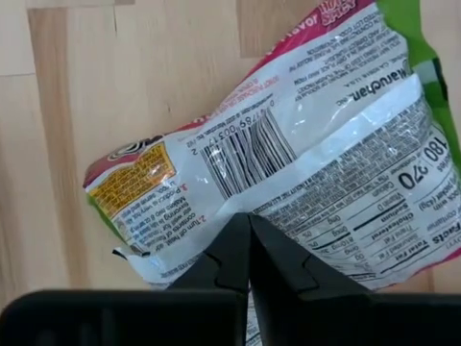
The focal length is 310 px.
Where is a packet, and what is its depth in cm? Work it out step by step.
Position in the image: (321, 152)
Edge pixels: (128, 260), (445, 101)
Size in the image = √((445 - 128)² + (260 - 101)²) = 355 px
Physical size ≈ 12.5 cm
Depth = focal length · physical size / size in the image = 310 · 12.5 / 355 = 10.9 cm
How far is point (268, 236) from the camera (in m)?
0.085
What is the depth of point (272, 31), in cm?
14.1
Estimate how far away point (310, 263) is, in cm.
6.9
